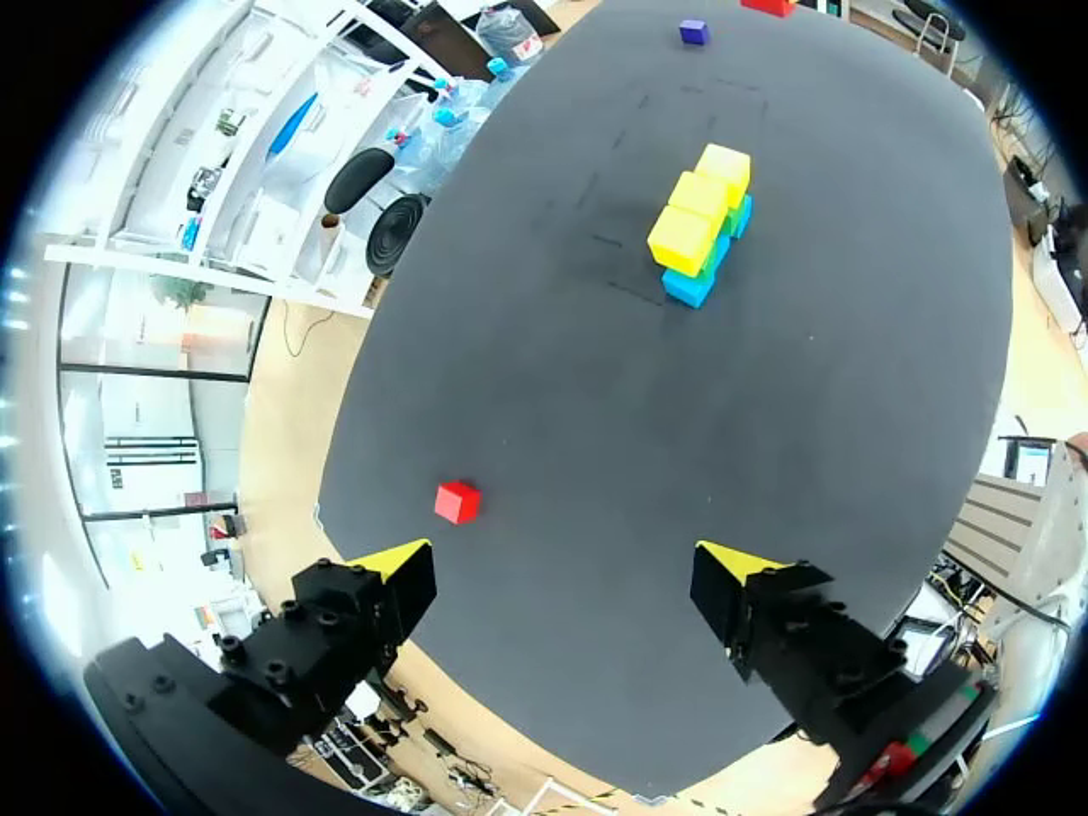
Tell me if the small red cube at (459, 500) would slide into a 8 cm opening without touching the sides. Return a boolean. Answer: True
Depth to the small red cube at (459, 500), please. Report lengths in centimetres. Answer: Approx. 31.7 cm
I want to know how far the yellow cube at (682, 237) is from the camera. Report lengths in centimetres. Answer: Approx. 18.3 cm
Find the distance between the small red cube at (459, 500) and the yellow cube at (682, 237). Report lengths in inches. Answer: Approx. 11.1 in
